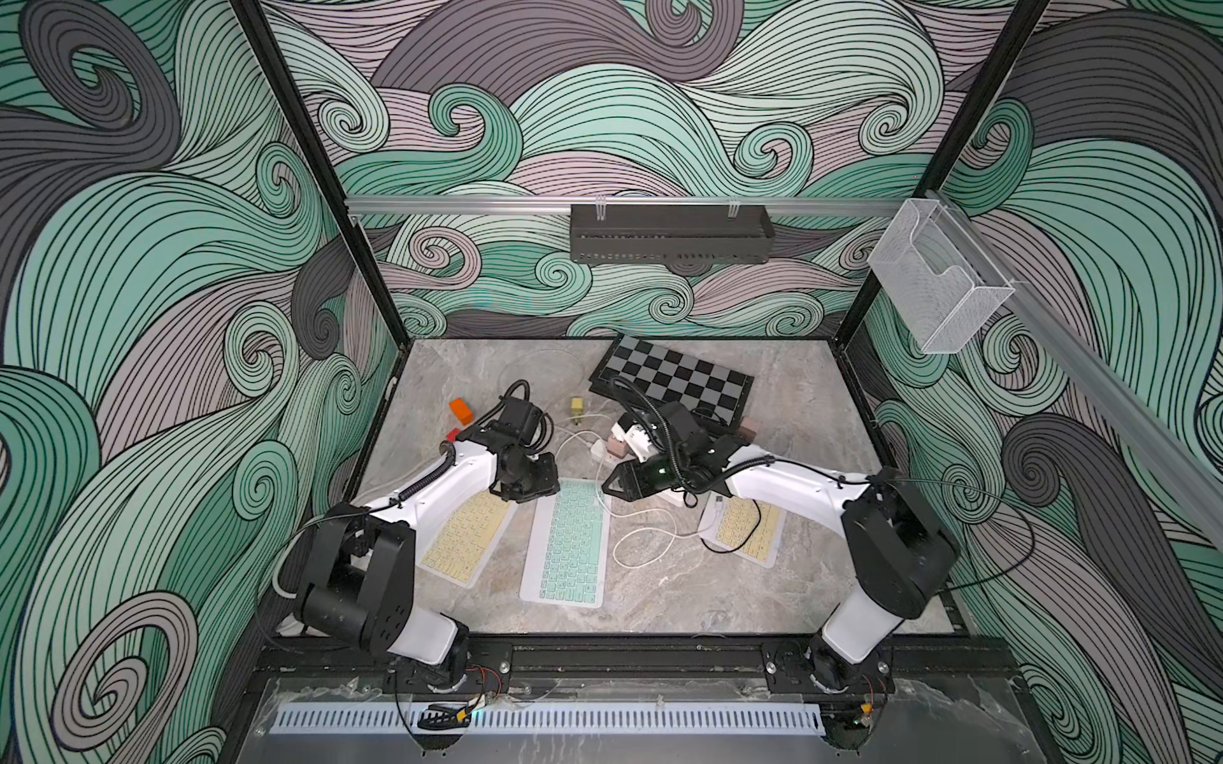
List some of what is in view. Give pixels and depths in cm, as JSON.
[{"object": "green white keyboard", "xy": [566, 564], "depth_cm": 85.5}, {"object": "black base rail", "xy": [925, 660], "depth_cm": 77.7}]
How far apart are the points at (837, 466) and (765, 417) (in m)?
0.180
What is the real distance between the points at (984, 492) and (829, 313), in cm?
55.4
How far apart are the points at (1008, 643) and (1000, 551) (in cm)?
14.8
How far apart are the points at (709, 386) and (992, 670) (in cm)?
68.7
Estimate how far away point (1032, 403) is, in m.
0.735
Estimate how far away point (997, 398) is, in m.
0.800
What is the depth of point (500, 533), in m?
0.899
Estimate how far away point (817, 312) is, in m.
1.235
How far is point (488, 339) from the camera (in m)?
1.249
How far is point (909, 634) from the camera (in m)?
0.791
